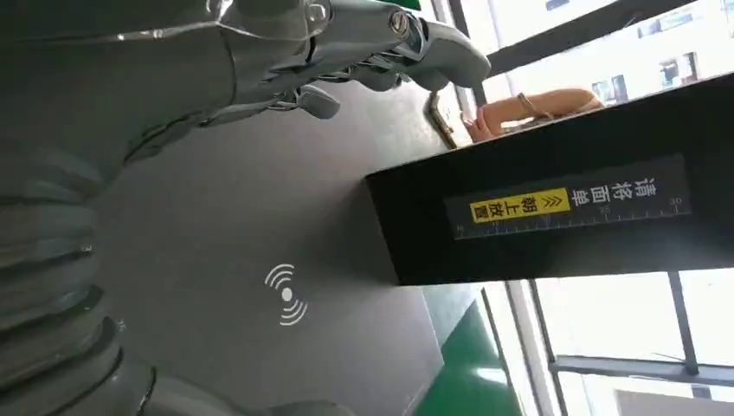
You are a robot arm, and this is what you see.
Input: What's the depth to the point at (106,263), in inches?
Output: 8.7 in.
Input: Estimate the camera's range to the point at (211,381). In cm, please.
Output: 25.8 cm.
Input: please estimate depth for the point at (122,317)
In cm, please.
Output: 22.2 cm.
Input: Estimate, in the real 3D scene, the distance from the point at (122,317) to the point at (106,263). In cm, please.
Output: 3.4 cm.
